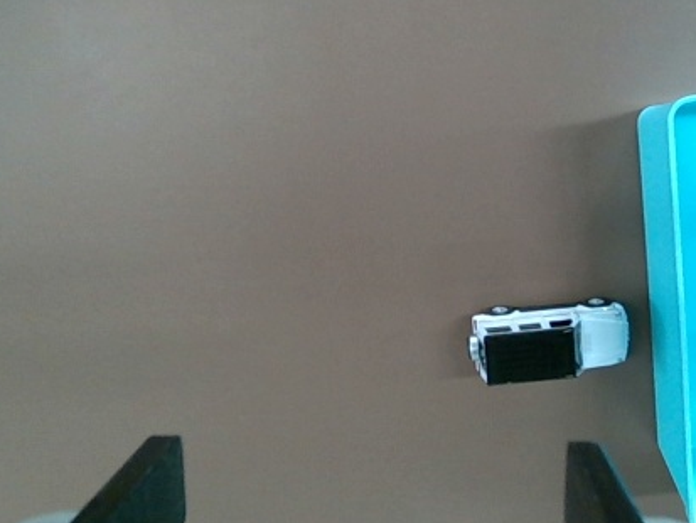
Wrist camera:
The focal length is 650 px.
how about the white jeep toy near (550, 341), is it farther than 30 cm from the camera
Yep
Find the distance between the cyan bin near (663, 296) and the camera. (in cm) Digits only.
47.7
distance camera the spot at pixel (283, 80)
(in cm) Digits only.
52.1
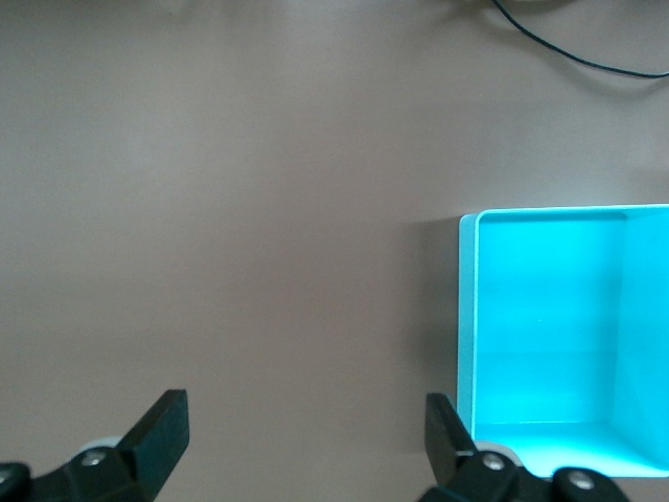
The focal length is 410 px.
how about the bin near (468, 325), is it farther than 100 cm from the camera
Nope
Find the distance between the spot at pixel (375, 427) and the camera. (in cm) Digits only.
58.0
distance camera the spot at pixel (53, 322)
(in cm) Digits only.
57.1
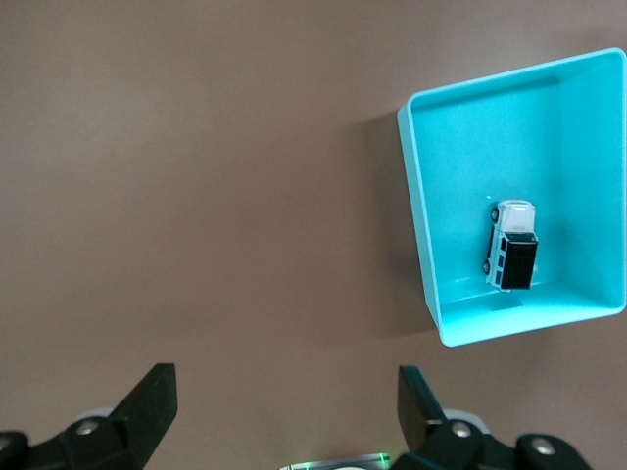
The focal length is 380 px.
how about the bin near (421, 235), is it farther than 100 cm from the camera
Nope
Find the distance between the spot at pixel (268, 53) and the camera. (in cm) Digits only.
49.4
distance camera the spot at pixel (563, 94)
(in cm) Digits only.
50.1
